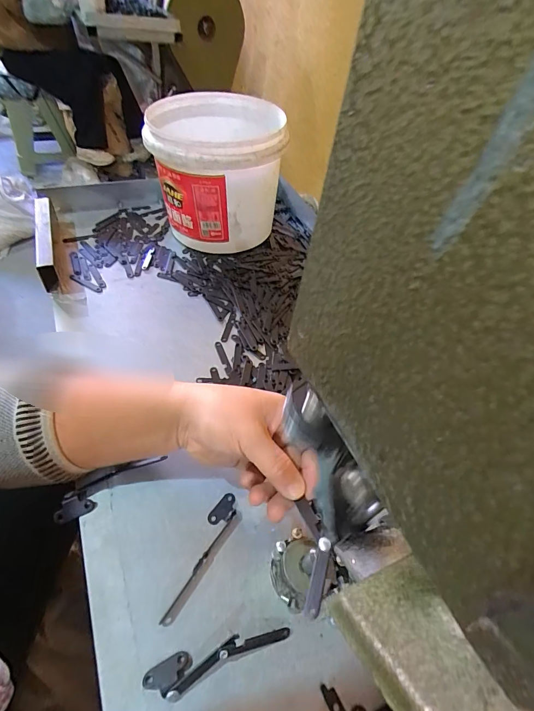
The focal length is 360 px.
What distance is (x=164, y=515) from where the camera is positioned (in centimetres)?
30.1

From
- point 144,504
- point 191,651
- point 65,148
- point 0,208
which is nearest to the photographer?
point 191,651

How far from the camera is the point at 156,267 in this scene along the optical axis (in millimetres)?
509

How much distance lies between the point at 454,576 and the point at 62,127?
2.682 metres

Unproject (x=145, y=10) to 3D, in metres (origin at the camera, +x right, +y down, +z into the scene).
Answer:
(-0.587, -1.671, 1.755)

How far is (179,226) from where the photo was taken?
525mm

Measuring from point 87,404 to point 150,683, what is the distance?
0.188 m

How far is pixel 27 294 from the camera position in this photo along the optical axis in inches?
58.29

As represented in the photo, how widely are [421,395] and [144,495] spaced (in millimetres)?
298

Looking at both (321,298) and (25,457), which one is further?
(25,457)

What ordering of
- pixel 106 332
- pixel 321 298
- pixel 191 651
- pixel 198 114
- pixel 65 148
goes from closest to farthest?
1. pixel 321 298
2. pixel 191 651
3. pixel 106 332
4. pixel 198 114
5. pixel 65 148

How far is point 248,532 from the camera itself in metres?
0.300

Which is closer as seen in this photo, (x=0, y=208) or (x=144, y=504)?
(x=144, y=504)

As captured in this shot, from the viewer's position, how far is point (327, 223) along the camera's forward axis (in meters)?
0.079

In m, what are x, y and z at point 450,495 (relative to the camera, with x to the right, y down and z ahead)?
(0.034, 0.026, 0.067)

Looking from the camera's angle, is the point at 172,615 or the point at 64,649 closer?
the point at 172,615

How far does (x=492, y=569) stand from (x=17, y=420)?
298mm

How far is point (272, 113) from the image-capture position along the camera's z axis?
1.777ft

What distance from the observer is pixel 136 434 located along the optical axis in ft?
0.920

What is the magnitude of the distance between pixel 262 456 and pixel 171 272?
0.338 metres

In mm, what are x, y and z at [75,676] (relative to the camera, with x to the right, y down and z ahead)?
(-233, 391, 443)

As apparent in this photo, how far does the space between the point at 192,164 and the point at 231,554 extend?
41.6cm

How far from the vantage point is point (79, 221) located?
0.573m
